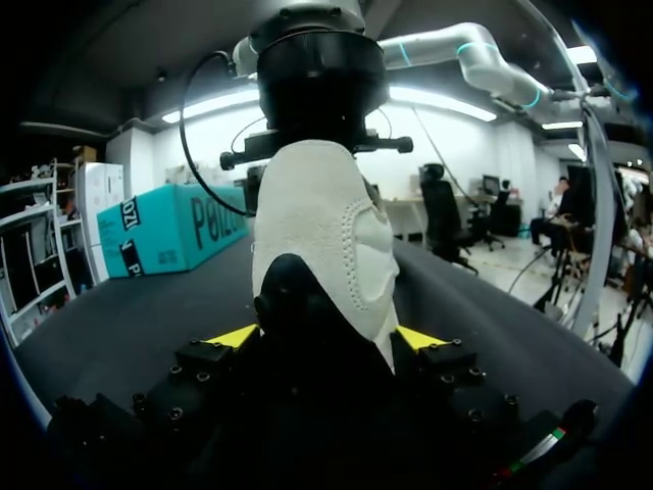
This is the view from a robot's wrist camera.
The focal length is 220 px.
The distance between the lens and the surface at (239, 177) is 2.7 m.
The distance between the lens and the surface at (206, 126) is 2.7 m.
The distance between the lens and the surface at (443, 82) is 2.3 m.
